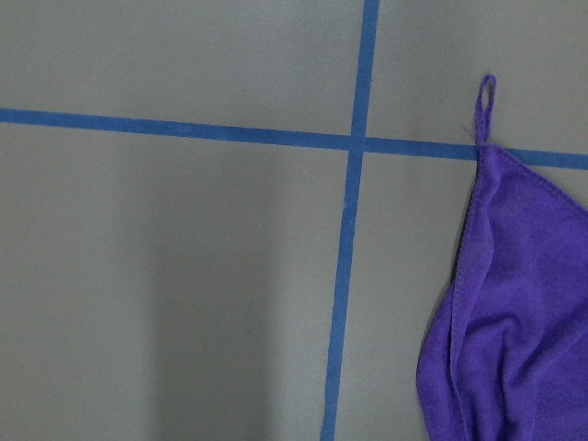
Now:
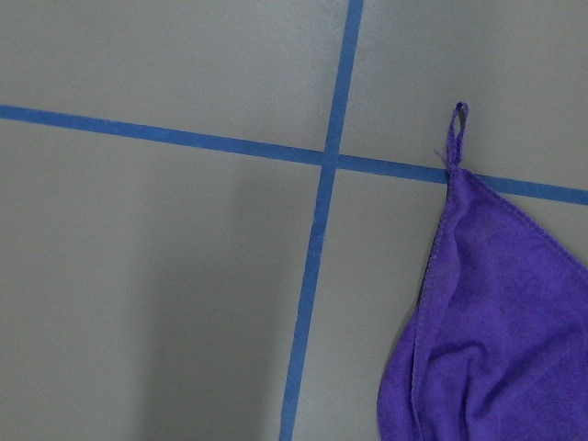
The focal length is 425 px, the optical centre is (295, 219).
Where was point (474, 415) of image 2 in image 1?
[511, 384]
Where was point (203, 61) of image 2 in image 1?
[219, 49]
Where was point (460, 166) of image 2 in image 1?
[490, 142]
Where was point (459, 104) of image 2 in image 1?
[487, 77]
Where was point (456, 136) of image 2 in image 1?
[484, 111]
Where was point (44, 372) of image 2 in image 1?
[92, 370]
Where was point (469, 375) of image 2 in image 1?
[504, 346]
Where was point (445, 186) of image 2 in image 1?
[474, 162]
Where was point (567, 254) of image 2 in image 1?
out of view
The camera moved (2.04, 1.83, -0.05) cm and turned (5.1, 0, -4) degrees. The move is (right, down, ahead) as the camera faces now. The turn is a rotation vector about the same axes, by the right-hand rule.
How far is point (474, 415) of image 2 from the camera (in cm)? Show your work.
Same point in image 1: (511, 384)
Lens distortion: small
With the camera's turn undone = (511, 384) rotated by (-5.1, 0, 4) degrees = (506, 445)
Parallax in x = 506 - 474 = 32 px
Pixels from centre = 506 - 295 = 211 px
Depth = (focal length · move right - pixels from centre · move ahead) / parallax = (425 · 2.04 - 211 · (-0.05)) / 32 = (867 - (-10.55)) / 32 = 877.55 / 32 = 27.4 cm
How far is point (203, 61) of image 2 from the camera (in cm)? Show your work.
Same point in image 1: (219, 49)
Lens distortion: small
With the camera's turn undone = (219, 49) rotated by (-5.1, 0, 4) degrees = (232, 87)
Parallax in x = 232 - 203 = 29 px
Pixels from centre = 232 - 295 = -63 px
Depth = (focal length · move right - pixels from centre · move ahead) / parallax = (425 · 2.04 - (-63) · (-0.05)) / 29 = (867 - 3.15) / 29 = 863.85 / 29 = 29.8 cm
